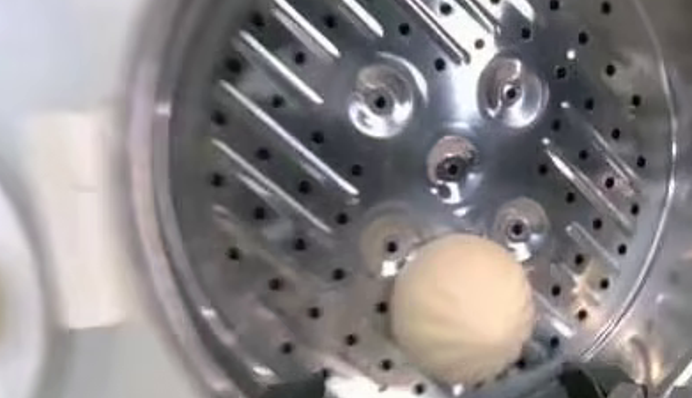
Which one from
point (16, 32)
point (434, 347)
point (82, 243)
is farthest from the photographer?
point (16, 32)

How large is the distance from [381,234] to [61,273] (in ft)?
0.472

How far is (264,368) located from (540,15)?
0.765 feet

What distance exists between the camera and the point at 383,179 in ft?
0.980

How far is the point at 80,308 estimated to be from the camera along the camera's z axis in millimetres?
232

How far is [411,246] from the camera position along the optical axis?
0.999 ft

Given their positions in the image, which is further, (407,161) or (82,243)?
(407,161)

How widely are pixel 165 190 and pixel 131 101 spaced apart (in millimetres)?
35

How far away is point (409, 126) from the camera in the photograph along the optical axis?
299 mm

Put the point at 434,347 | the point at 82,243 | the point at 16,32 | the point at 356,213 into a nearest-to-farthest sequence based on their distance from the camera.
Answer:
the point at 82,243 < the point at 434,347 < the point at 356,213 < the point at 16,32

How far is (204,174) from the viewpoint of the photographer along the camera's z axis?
0.277 m

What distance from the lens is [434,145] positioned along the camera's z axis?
11.92 inches

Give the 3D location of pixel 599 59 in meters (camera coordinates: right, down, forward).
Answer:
(0.142, -0.078, 0.318)

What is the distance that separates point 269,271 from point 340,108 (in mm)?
87

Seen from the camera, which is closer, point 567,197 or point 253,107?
point 253,107

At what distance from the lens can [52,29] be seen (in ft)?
1.300

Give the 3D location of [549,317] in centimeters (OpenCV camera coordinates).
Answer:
(11.9, 6.9, 32.6)

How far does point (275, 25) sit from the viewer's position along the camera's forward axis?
27.9 cm

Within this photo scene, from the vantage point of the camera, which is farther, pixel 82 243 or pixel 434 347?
pixel 434 347

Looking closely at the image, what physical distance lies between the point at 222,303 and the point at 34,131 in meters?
0.109

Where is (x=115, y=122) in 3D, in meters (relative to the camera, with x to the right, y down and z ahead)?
(-0.081, -0.027, 0.221)

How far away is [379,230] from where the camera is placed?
0.987ft

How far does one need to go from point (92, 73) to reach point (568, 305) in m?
0.334
